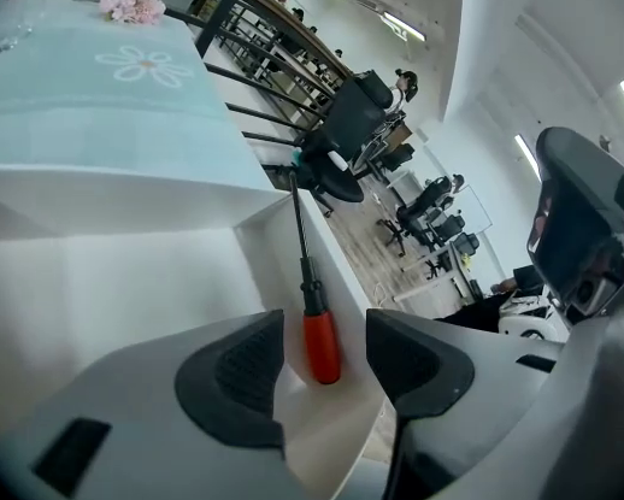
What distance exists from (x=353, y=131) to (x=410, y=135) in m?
4.085

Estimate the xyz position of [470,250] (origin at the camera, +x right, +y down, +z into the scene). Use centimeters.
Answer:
(321.8, 9.4, 299.0)

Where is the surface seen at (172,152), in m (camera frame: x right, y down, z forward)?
(-0.134, -0.087, 0.136)

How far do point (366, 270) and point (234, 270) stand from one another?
1.842 m

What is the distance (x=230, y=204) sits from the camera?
116 millimetres

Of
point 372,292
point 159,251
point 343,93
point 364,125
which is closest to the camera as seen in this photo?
point 159,251

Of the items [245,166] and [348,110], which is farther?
[348,110]

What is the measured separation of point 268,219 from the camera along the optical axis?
158mm

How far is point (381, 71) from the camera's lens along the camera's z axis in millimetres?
3309

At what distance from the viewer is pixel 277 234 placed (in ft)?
0.511

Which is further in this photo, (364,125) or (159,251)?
(364,125)

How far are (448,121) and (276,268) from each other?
220.12 inches

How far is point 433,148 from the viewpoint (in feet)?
12.025

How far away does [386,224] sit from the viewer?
9.005 ft

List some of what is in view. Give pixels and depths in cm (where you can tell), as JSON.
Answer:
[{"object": "white box", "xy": [122, 283]}, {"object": "screwdriver", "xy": [322, 343], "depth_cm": 12.8}]

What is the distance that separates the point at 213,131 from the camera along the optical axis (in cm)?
18.2

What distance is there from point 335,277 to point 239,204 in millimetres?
86

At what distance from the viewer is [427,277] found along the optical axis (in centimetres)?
307.6
